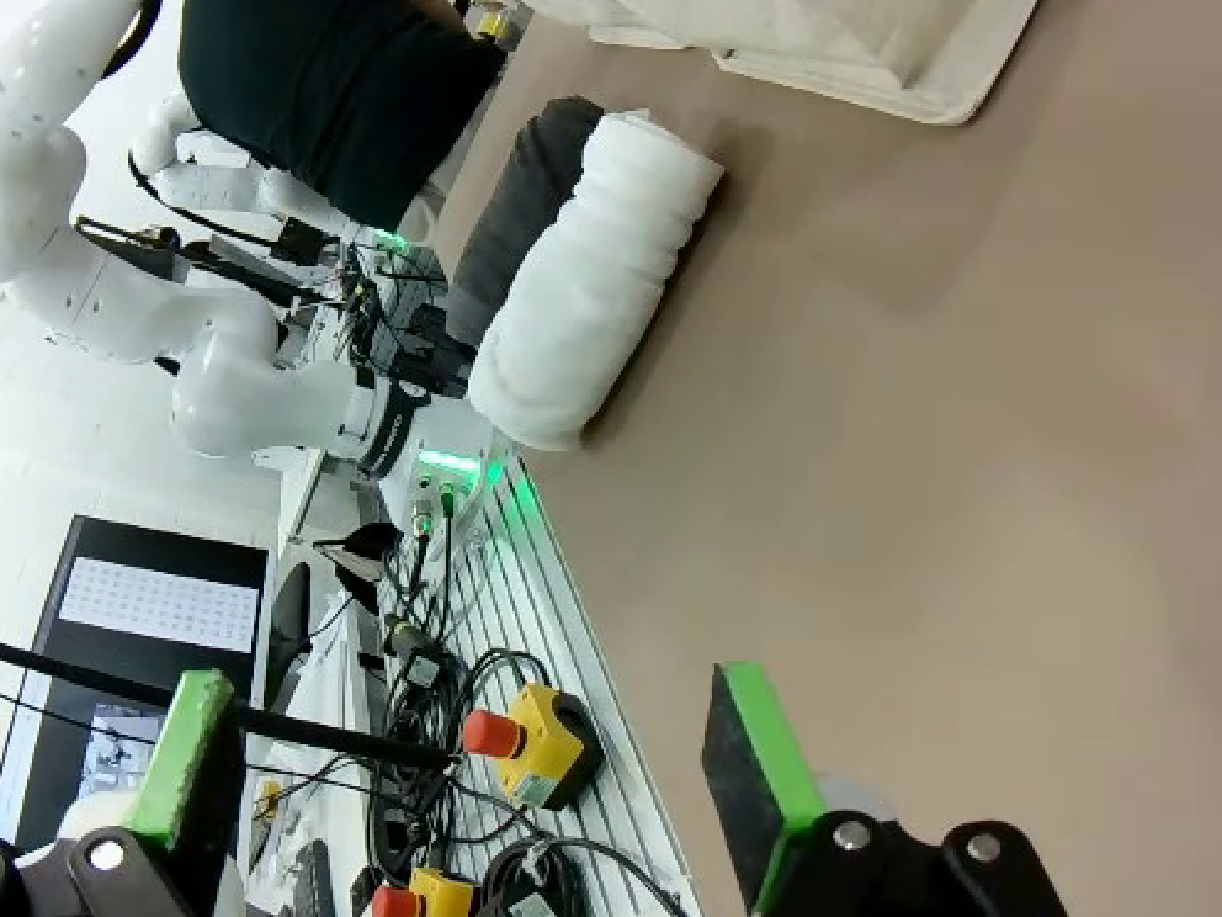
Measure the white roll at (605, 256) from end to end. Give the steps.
Physical size ≈ 20.7 cm
Endpoints: (510, 435), (672, 133)
Size in the image = √((672 − 510)² + (435 − 133)²) = 343 px
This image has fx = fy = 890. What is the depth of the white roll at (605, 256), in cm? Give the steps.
Distance = focal length × physical size ÷ size in the image = 890 × 20.7 ÷ 343 = 53.7 cm
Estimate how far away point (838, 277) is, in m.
0.389
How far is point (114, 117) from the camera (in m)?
4.173
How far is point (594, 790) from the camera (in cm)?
70.0
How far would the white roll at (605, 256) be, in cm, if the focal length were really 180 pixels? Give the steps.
Distance = focal length × physical size ÷ size in the image = 180 × 20.7 ÷ 343 = 10.9 cm
